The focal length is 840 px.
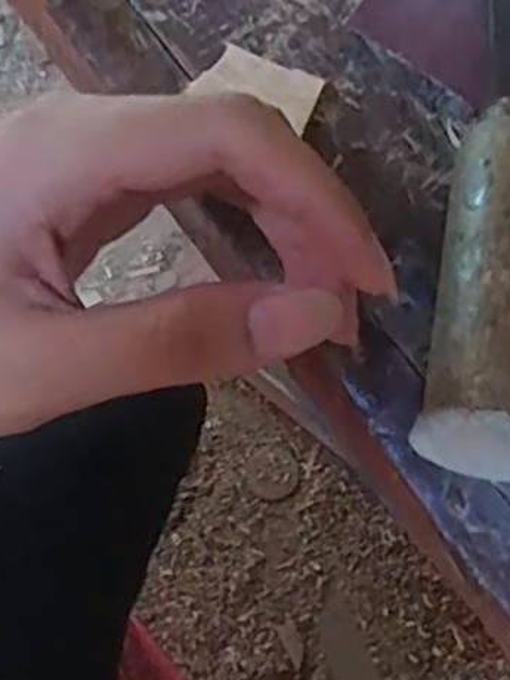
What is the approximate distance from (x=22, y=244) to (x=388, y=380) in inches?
4.38

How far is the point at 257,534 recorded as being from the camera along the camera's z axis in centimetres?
111.0

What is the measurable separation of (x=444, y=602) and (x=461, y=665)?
3.11 inches

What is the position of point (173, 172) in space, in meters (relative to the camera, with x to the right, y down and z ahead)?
(-0.017, -0.036, 0.178)

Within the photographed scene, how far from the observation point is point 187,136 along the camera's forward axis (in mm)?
174

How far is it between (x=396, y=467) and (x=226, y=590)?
89.1 cm

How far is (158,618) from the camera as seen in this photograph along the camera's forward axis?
106.1cm

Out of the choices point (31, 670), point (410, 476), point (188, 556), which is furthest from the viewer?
point (188, 556)

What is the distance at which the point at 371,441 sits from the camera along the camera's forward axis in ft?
0.800

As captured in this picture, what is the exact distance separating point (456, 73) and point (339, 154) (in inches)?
2.25

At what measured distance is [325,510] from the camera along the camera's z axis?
1.127 m

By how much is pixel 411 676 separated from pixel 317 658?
0.400 ft

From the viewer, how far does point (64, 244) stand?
0.197 meters

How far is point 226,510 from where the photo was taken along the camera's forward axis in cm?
112.2

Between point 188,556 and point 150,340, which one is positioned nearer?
point 150,340

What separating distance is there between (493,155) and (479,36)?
7.6 centimetres

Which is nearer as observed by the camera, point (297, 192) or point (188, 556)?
point (297, 192)

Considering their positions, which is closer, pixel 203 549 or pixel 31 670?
pixel 31 670

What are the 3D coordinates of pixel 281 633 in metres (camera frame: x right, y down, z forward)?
(0.035, 0.373, 1.061)

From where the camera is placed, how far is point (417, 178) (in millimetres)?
266

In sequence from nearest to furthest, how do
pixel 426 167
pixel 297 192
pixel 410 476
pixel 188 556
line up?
pixel 297 192, pixel 410 476, pixel 426 167, pixel 188 556

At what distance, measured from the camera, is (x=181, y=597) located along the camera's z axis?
1.075m

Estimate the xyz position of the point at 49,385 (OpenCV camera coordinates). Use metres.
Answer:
(-0.045, 0.010, 0.186)
